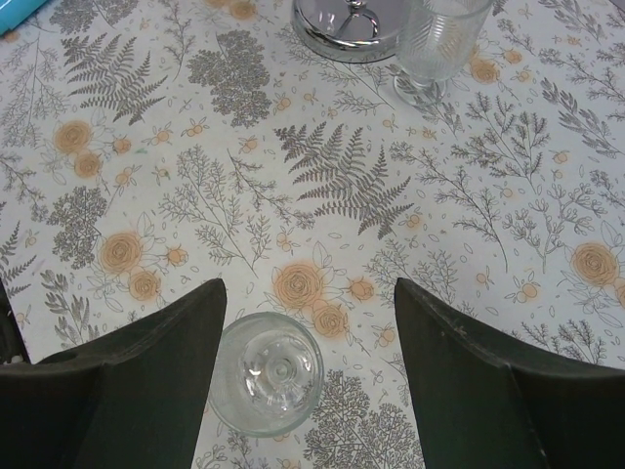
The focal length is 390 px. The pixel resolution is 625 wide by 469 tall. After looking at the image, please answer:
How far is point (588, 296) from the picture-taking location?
329mm

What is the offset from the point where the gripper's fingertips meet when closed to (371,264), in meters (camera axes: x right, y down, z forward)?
(0.054, 0.004, 0.196)

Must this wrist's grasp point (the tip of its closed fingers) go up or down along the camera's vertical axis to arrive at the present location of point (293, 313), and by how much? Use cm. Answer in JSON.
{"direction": "down", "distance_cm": 4.6}

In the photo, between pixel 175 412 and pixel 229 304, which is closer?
pixel 175 412

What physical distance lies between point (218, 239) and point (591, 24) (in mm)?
465

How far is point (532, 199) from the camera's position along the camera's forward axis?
358 mm

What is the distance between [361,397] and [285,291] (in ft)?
0.35

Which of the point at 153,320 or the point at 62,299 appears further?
the point at 62,299

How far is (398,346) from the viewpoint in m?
0.32

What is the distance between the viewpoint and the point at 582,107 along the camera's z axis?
0.39 metres

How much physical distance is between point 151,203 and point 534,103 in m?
0.40

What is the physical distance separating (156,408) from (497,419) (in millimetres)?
71

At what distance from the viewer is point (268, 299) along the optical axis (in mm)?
340

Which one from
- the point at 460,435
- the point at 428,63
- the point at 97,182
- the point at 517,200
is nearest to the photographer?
the point at 460,435

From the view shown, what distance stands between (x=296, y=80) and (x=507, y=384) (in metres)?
0.40

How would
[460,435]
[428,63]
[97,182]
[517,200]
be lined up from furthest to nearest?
[97,182] > [517,200] > [428,63] > [460,435]

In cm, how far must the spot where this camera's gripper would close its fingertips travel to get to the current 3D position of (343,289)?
19.4

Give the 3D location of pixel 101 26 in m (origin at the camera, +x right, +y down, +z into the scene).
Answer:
(-0.249, -0.250, 0.447)

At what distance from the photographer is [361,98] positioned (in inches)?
15.77

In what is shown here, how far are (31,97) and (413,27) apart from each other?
40.8cm

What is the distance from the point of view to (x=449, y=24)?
0.29 metres

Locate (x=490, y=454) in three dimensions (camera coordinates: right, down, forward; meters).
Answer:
(0.034, 0.041, 0.073)

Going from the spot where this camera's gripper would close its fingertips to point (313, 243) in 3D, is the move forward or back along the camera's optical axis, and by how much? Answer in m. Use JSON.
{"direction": "forward", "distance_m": 0.204}

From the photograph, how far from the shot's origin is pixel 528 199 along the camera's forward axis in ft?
1.18

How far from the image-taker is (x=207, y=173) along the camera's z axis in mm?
381

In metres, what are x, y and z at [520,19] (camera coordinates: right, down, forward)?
(0.232, -0.246, 0.425)

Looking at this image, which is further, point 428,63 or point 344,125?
point 344,125
